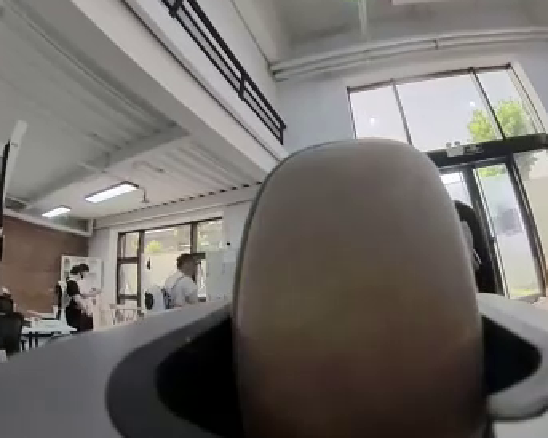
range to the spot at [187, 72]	1.68 meters
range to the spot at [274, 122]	3.71 meters
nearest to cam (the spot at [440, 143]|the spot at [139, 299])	The spot at [440, 143]
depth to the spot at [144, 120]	2.28 meters
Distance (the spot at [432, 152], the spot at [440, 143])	0.25 meters
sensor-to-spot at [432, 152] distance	3.16 meters
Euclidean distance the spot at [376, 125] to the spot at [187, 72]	3.12 meters
